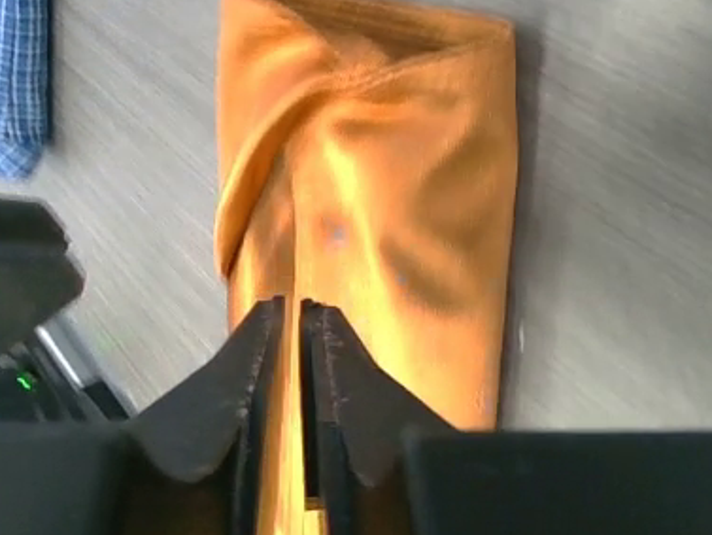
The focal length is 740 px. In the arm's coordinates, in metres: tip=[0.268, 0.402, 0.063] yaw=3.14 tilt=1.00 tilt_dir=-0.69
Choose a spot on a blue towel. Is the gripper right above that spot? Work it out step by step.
Blue towel: pixel (8, 4)
Spot straight below the gripper: (378, 291)
Error right in the picture ≈ -0.208 m
Error up in the picture ≈ 0.058 m
Picture right, in the arm's axes = (cos(yaw), sin(yaw)) = (cos(3.14), sin(3.14)) = (-1.000, 0.002)
Picture up, in the arm's axes = (-sin(yaw), cos(yaw)) = (-0.002, -1.000)
Move = error right × picture right + error up × picture up = -0.208 × (-1.000, 0.002) + 0.058 × (-0.002, -1.000) = (0.208, -0.058) m
Target = tip + move = (0.268, 0.402) + (0.208, -0.058) = (0.476, 0.344) m
Length of the move = √(0.208² + (-0.058)²) = 0.216 m
Lined up (within 0.02 m)? 0.216 ≥ 0.02, so no
